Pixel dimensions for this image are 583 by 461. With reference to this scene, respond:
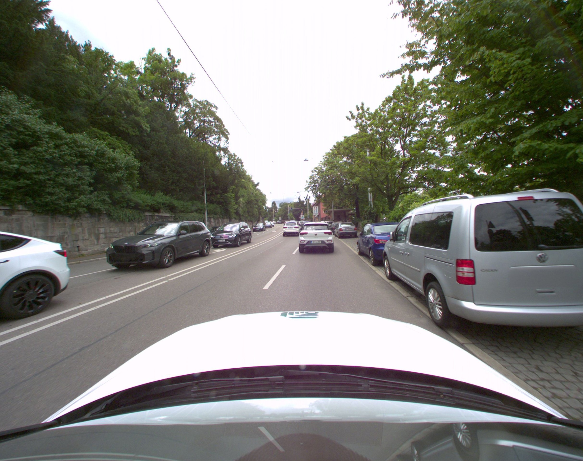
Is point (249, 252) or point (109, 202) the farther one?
point (109, 202)

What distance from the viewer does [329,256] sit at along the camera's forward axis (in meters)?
10.4

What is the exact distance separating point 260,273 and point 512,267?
5821mm

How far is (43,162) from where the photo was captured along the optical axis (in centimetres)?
1004

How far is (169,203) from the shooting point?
1887 centimetres

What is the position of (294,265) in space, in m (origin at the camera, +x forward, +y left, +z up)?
(8.39, -0.13, -1.25)

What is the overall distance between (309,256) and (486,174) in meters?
6.99

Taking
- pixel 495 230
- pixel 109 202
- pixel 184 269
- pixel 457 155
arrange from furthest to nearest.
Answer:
1. pixel 109 202
2. pixel 184 269
3. pixel 457 155
4. pixel 495 230

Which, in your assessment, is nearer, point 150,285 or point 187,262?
point 150,285

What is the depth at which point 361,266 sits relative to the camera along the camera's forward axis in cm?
797

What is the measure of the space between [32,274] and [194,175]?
1961cm

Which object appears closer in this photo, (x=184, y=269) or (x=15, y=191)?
(x=184, y=269)

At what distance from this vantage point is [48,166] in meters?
10.2

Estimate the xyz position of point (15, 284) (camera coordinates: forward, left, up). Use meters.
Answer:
(3.97, 4.53, -0.88)

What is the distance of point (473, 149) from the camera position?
18.6 feet

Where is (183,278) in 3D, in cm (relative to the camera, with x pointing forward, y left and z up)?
(679, 307, -134)

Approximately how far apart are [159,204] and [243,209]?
23.8m

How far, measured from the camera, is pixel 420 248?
3901 mm

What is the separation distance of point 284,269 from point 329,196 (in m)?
28.8

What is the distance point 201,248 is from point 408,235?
366 inches

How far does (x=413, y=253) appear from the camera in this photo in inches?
164

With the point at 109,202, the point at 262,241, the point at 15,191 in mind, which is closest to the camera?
the point at 15,191

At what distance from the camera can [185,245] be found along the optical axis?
9.81m
